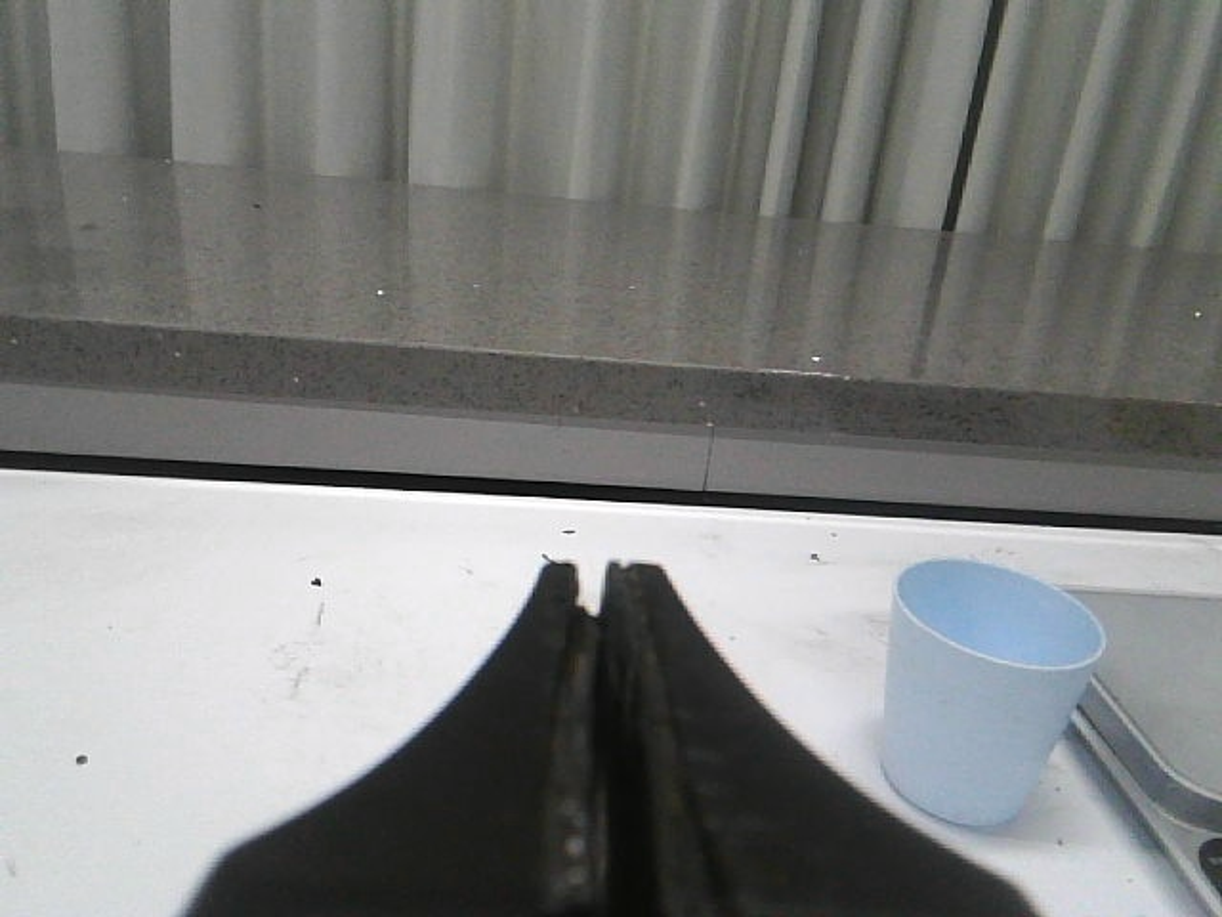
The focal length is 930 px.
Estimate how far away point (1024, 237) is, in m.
1.080
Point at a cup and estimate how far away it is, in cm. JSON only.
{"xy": [984, 690], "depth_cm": 33.8}
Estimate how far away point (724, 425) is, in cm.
58.6
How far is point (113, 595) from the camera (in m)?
0.456
